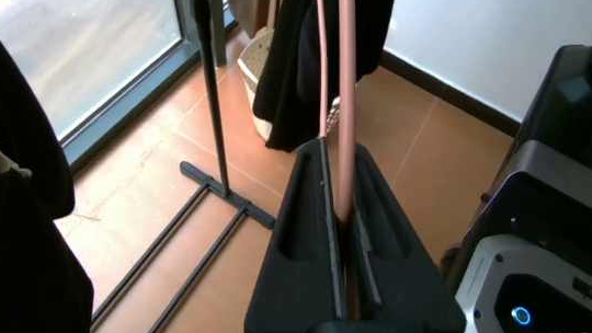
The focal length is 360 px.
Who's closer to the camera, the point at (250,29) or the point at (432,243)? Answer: The point at (432,243) sits closer.
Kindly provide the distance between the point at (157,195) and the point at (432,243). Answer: I get 0.95 m.
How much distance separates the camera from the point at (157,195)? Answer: It's roughly 1.22 m from the lens.
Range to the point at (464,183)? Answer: 1.32 m, roughly.
